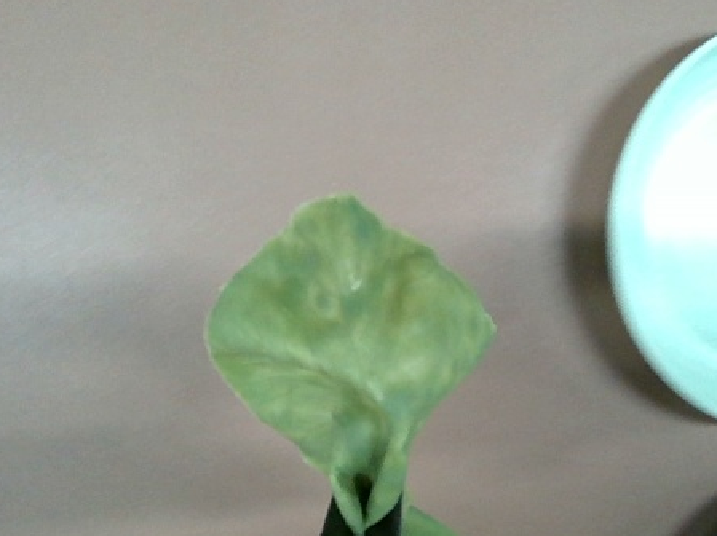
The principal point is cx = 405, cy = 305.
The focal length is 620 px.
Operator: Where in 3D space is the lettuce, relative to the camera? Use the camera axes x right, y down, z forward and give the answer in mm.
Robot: (-13, 9, 149)
